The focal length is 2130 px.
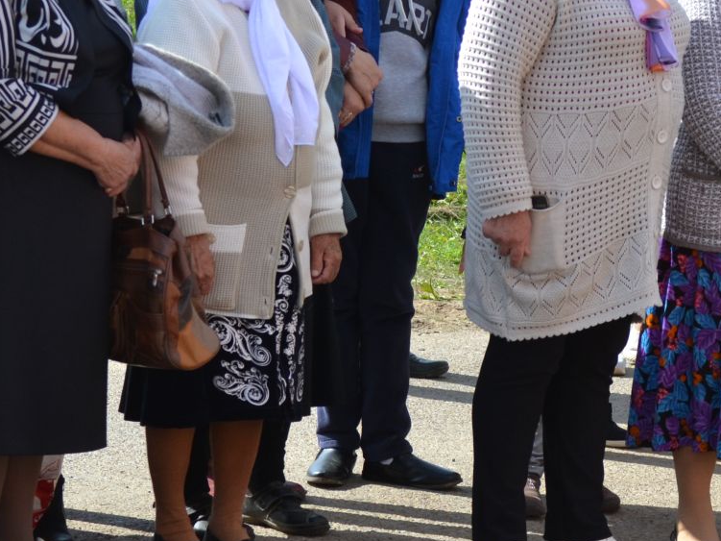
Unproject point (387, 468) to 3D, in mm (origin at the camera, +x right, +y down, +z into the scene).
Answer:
(83, 614, 6643)

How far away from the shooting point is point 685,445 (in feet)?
19.2

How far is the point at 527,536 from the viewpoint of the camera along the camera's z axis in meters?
6.03

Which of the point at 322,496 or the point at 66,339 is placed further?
the point at 322,496

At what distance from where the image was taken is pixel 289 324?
5.57 meters

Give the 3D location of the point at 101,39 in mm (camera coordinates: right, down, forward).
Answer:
(-632, -562, 5157)

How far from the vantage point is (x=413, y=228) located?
6.45 meters

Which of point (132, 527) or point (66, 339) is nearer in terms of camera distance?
point (66, 339)

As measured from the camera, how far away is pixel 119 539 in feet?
19.5

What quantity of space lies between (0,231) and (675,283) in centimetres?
190

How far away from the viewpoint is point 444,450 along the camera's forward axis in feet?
23.1

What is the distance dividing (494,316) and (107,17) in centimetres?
127

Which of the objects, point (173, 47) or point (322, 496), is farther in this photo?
point (322, 496)

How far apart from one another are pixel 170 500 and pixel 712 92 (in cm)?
181

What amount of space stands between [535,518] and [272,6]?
1866 millimetres

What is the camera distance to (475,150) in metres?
5.42

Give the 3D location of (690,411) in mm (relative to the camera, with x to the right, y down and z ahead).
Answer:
(898, 383, 5825)

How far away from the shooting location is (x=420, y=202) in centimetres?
649

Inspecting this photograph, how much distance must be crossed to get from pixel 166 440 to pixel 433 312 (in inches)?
141

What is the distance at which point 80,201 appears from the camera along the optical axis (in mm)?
5156

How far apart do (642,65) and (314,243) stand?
3.25 feet
